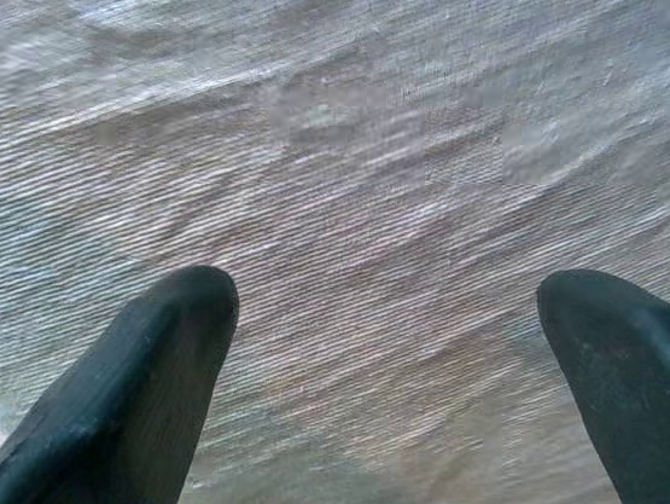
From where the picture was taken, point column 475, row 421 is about 18 centimeters away.
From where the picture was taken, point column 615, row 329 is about 7 centimeters away.
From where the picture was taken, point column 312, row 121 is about 13 centimeters away.
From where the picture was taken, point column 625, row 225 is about 15 centimeters away.
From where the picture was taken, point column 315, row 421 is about 17 centimeters away.
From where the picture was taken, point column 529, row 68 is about 13 centimeters away.
